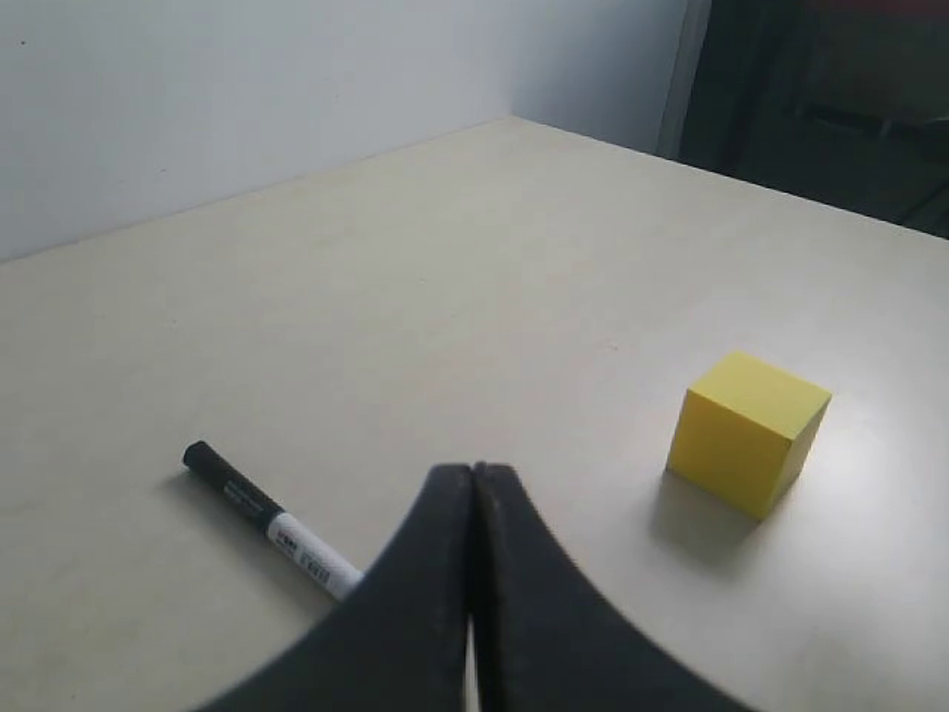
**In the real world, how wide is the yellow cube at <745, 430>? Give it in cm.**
About 7.2 cm

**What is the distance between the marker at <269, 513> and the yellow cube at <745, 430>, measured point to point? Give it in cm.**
About 24.9 cm

